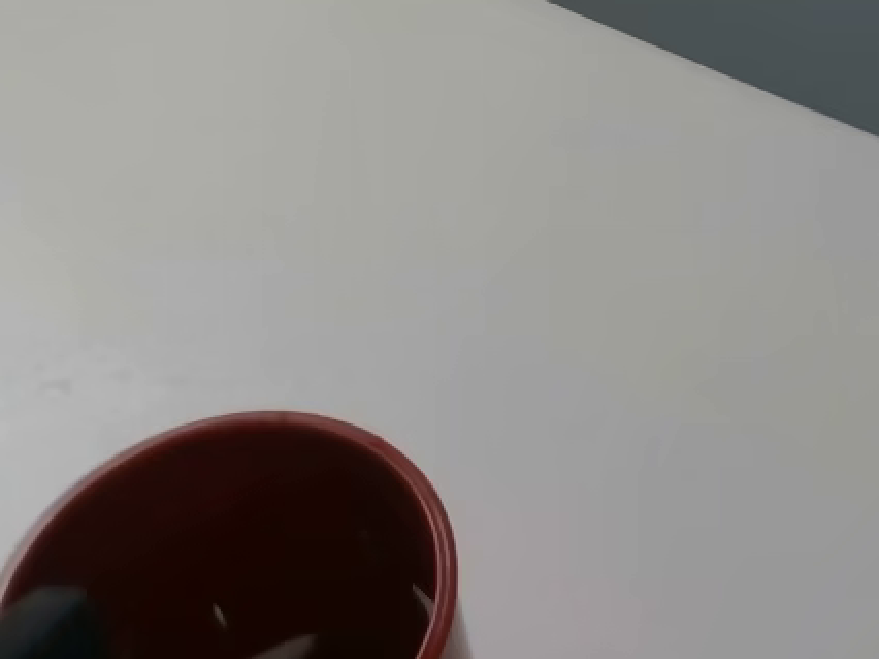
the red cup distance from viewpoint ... 11.4 inches
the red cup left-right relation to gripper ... left
